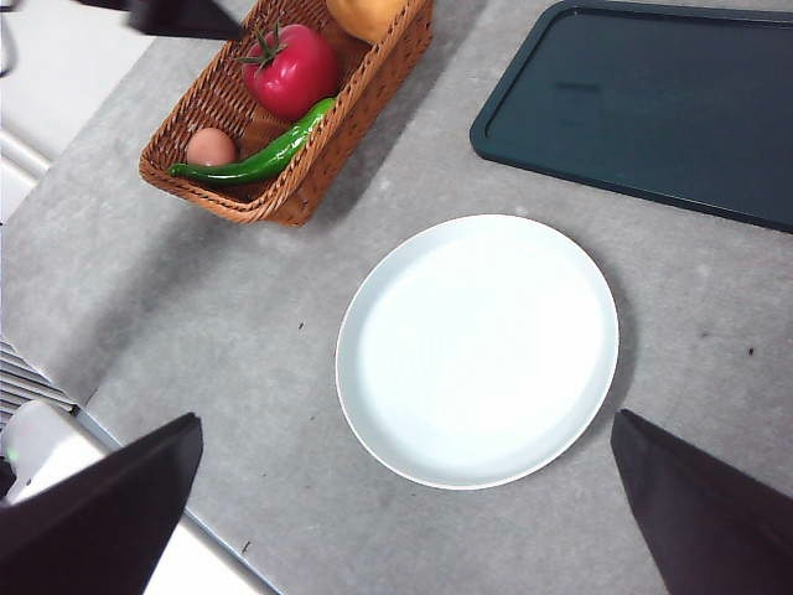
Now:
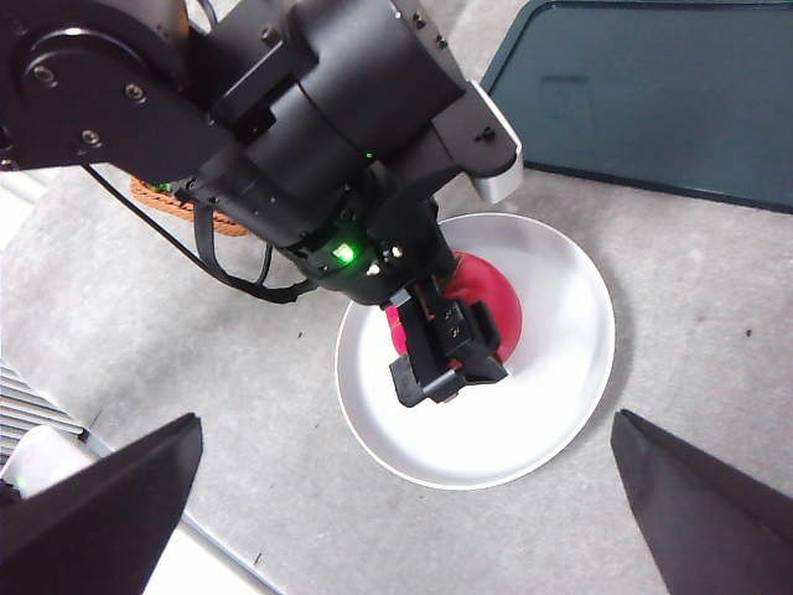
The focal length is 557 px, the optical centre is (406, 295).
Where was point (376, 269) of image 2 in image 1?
moved
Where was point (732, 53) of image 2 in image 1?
[751, 72]
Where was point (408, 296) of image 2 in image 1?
moved
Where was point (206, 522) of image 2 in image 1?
[195, 507]
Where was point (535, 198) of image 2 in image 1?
[546, 204]
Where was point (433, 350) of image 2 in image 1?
moved
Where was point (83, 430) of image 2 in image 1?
[74, 407]
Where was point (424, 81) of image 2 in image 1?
moved
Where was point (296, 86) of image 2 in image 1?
moved
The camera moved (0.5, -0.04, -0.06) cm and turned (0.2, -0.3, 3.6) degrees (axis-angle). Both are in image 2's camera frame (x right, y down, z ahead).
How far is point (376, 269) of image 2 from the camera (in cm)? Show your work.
Match in image 1: it moved, so can't triangulate
Depth ≈ 26.5 cm
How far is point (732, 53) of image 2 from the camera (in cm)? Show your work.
Match in image 1: (751, 72)
Lens distortion: small
Without the rotation = (751, 72) rotated by (-0.2, 0.3, -3.6) degrees = (740, 52)
Disparity in x = 740 - 732 = 8 px, too small to triangulate
Depth ≈ 37.9 cm
